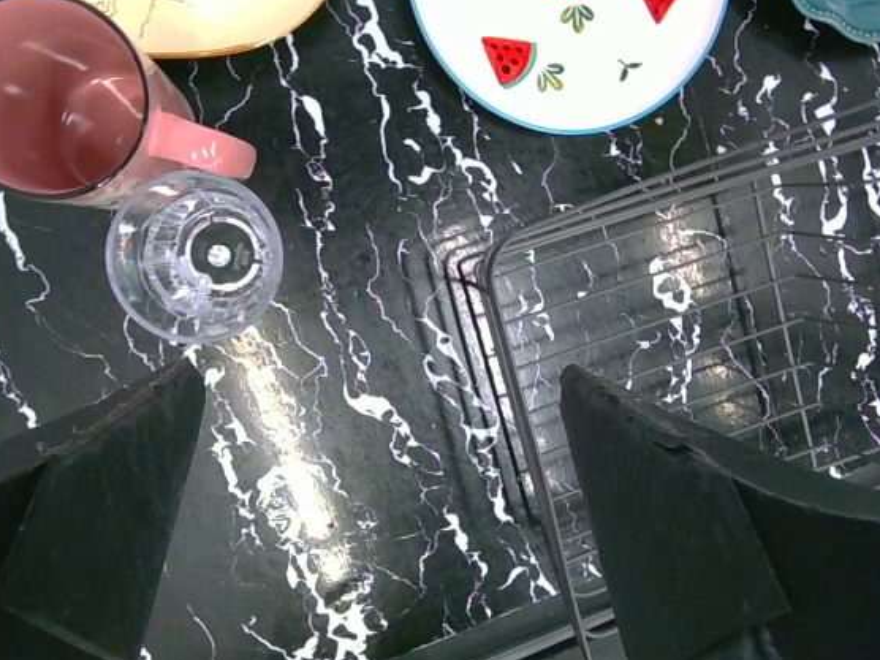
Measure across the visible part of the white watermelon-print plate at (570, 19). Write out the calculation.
Physical size ≈ 19.2 cm
Opposite edges: (418, 22), (720, 22)
Apparent size = 720 - 418 = 302 px
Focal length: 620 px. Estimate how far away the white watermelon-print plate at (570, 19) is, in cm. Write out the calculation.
Distance from the camera = focal length · physical size / apparent size = 620 · 19.2 / 302 = 39.4 cm
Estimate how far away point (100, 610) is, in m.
0.096
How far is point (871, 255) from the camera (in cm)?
43.4
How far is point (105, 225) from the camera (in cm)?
37.5
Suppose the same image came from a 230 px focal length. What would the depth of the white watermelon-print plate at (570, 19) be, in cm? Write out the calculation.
Distance from the camera = focal length · physical size / apparent size = 230 · 19.2 / 302 = 14.6 cm
